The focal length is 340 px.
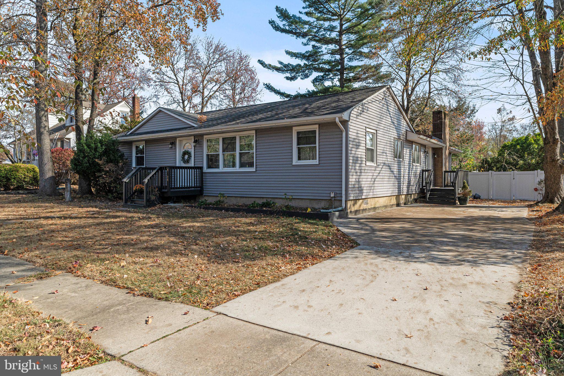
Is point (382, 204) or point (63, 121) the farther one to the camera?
point (382, 204)

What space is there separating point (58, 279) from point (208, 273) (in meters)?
2.13

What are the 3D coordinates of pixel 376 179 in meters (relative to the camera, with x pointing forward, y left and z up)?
(13.38, -3.74, 0.35)

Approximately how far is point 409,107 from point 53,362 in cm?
2747

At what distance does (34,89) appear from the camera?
413 centimetres

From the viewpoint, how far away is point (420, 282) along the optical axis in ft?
15.8

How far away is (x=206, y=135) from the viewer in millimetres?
14617

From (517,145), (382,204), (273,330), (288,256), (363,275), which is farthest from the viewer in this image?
(517,145)

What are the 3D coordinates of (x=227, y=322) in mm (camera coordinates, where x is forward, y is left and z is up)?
(3553, 578, -1415)

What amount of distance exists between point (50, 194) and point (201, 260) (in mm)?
15144

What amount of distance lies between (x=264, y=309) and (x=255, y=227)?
503 cm

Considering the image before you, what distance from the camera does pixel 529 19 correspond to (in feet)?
27.8

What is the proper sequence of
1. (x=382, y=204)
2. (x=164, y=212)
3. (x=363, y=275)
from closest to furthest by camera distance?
(x=363, y=275) < (x=164, y=212) < (x=382, y=204)

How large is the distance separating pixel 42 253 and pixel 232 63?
2852 centimetres

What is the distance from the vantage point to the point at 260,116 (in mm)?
13688

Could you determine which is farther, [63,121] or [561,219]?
[561,219]

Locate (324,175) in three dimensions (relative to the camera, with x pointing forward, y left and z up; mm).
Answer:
(11578, -1450, 416)

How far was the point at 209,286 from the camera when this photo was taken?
15.2ft

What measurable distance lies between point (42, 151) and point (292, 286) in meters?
17.2

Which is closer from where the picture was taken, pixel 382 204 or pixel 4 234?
pixel 4 234

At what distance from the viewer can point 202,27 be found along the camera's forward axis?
13414 mm

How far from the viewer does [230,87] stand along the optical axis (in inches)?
1264

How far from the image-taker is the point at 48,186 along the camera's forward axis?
55.9ft
